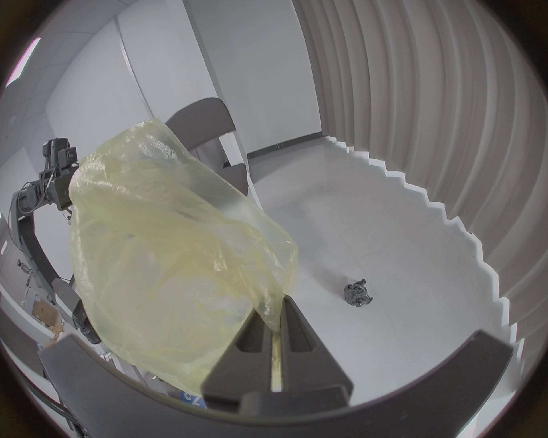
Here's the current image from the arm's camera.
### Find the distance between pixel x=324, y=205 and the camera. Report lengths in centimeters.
approx. 97.6 centimeters

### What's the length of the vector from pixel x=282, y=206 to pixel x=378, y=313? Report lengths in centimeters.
approx. 86.6 centimeters

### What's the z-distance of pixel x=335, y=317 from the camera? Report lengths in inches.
approx. 20.0 inches

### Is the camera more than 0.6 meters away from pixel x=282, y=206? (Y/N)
Y

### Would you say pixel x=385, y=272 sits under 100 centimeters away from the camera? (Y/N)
Y

